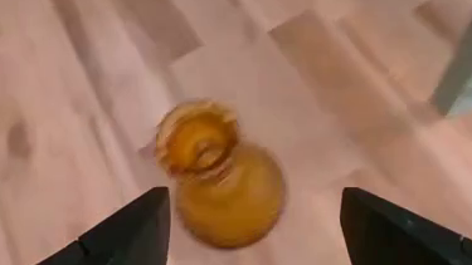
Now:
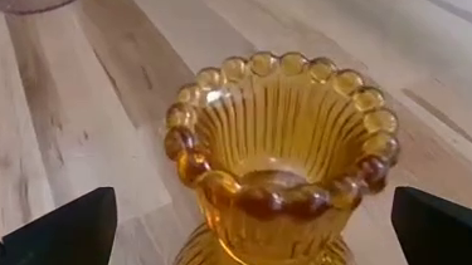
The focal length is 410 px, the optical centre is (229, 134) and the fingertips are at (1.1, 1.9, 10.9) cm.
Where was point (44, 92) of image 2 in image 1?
[87, 46]
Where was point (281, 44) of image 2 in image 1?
out of view
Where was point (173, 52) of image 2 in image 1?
out of view
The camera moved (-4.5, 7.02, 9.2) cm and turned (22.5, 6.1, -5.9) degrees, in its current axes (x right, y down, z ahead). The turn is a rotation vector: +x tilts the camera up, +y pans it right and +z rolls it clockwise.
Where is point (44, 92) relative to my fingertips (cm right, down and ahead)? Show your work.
Same point in image 1: (87, 46)
Lens distortion: small
Corrected for the turn = (87, 46) rotated by (-22.5, -6.1, 5.9) degrees = (40, 192)
Parallax in y = 192 - 92 = 100 px
Pixels from centre = 192 - 134 = 58 px
Depth = (focal length * move down - pixels from centre * move ahead) / parallax = (410 * 7.02 - 58 * 9.2) / 100 = (2878.2 - 533.6) / 100 = 2344.6 / 100 = 23.4 cm
Right of the camera = (x - centre x) * depth / focal length = (44 - 229) * 23.4 / 410 = -10.6 cm
Down from the camera = (y - centre y) * depth / focal length = (92 - 134) * 23.4 / 410 = -2.4 cm
Offset = (right, down, depth) - fingertips = (-10.6, -2.4, 23.4) - (1.1, 1.9, 10.9) = (-11.7, -4.3, 12.5) cm
Would the fingertips close on that exact spot? no
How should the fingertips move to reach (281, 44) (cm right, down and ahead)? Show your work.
Same point in image 1: out of view, so can't triangulate
Depth ~ 25.5 cm
Right of the camera = (x - centre x) * depth / focal length = (281 - 229) * 25.5 / 410 = 3.2 cm
Down from the camera = (y - centre y) * depth / focal length = (44 - 134) * 25.5 / 410 = -5.6 cm
Offset = (right, down, depth) - fingertips = (3.2, -5.6, 25.5) - (1.1, 1.9, 10.9) = (2.1, -7.5, 14.6) cm
Would the fingertips close on that exact spot? no
